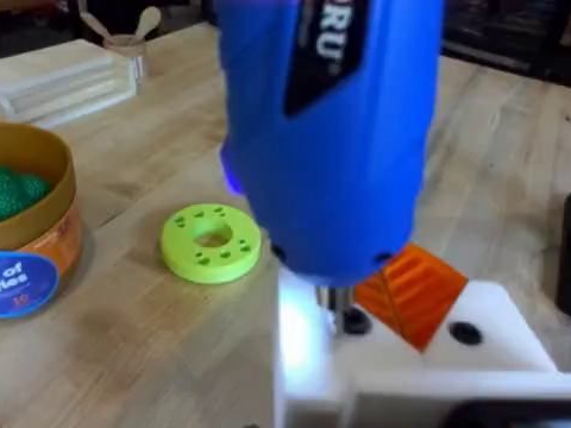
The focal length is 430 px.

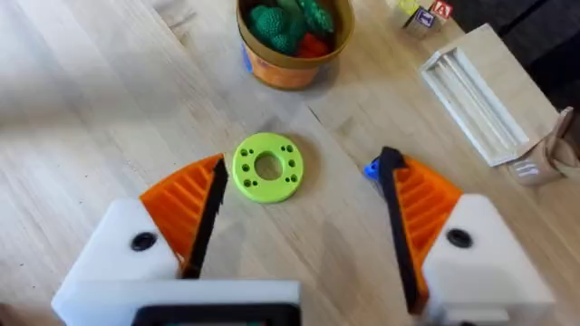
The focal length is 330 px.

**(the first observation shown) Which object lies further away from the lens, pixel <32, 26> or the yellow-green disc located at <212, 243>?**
The more distant is pixel <32, 26>.

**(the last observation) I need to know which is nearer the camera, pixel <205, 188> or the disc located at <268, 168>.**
That would be pixel <205, 188>.

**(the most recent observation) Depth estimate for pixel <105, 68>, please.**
I'd say 0.436m.

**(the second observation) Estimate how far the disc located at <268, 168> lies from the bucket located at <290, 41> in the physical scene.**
About 0.157m, straight-line.

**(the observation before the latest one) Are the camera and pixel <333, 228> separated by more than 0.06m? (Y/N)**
Y.

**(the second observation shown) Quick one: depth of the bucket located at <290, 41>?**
The bucket located at <290, 41> sits about 0.390m away.

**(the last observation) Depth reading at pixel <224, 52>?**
That's 0.480m.

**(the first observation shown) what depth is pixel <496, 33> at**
Approximately 1.553m.

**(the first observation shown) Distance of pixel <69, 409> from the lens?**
About 0.264m.

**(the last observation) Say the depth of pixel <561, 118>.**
About 0.437m.

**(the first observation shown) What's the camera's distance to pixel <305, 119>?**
Roughly 0.091m.

